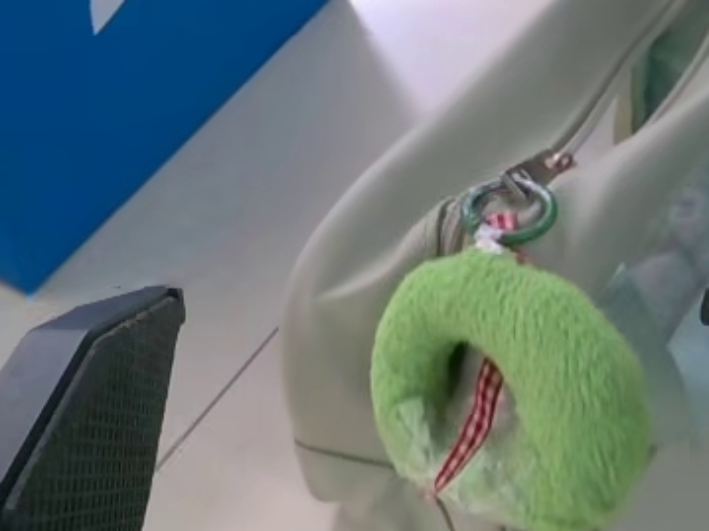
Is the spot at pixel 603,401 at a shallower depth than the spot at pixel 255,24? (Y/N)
Y

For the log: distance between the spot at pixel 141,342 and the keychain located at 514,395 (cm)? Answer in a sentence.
Taking depth into account, the spot at pixel 141,342 and the keychain located at 514,395 are 9.3 cm apart.

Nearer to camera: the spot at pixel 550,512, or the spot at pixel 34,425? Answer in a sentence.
Of the spot at pixel 550,512 and the spot at pixel 34,425, the one in front from the camera's view is the spot at pixel 34,425.

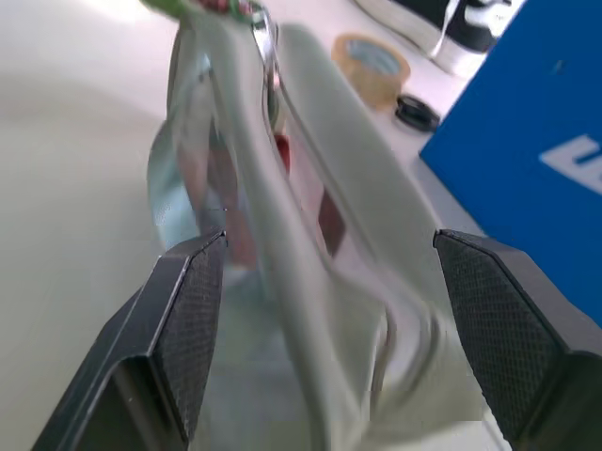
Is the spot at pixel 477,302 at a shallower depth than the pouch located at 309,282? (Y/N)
Y

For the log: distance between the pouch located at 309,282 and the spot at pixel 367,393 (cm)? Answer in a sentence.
Taking depth into account, the pouch located at 309,282 and the spot at pixel 367,393 are 3.2 cm apart.

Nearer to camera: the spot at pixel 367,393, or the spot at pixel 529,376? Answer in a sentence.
Of the spot at pixel 367,393 and the spot at pixel 529,376, the one in front from the camera's view is the spot at pixel 529,376.

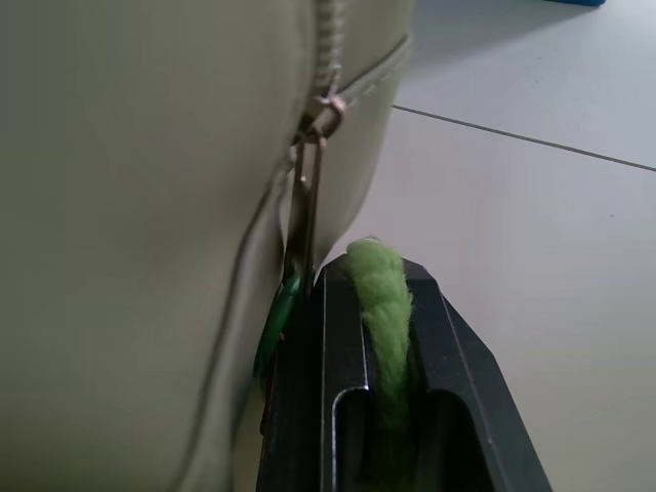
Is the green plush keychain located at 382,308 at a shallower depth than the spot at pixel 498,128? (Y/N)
Y

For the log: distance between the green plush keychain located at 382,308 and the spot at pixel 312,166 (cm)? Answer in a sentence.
Taking depth into account, the green plush keychain located at 382,308 and the spot at pixel 312,166 are 2.5 cm apart.

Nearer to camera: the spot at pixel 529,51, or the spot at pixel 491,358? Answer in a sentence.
Of the spot at pixel 529,51 and the spot at pixel 491,358, the one in front from the camera's view is the spot at pixel 491,358.

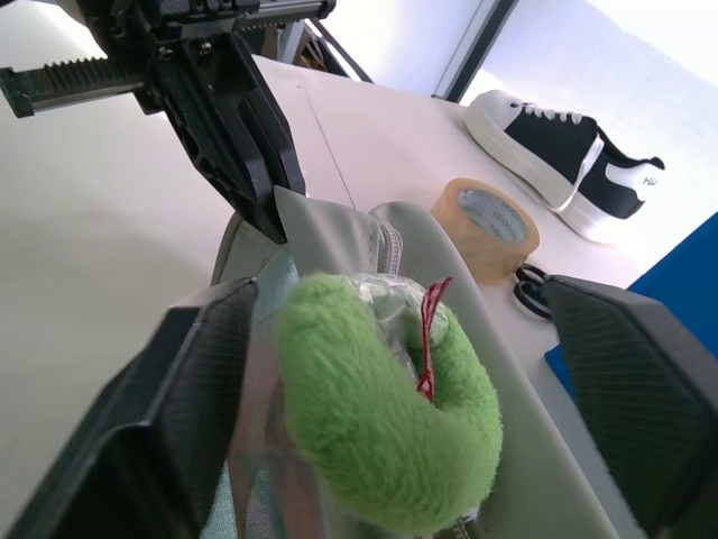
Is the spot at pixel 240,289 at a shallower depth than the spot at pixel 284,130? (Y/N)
Y

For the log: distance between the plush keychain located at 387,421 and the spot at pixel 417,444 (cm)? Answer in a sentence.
Taking depth into account, the plush keychain located at 387,421 and the spot at pixel 417,444 are 0.7 cm apart.

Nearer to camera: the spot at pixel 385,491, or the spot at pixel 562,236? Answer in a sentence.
Of the spot at pixel 385,491 and the spot at pixel 562,236, the one in front from the camera's view is the spot at pixel 385,491.

